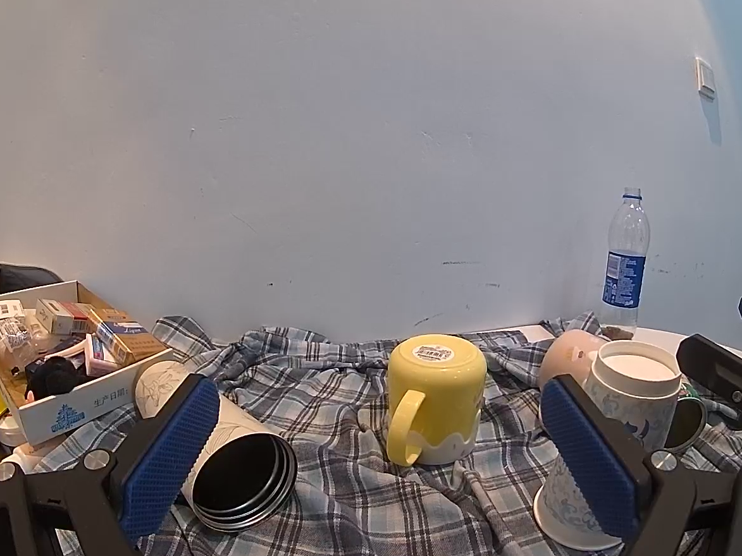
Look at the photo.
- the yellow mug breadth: 8cm.
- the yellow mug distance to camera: 28cm.
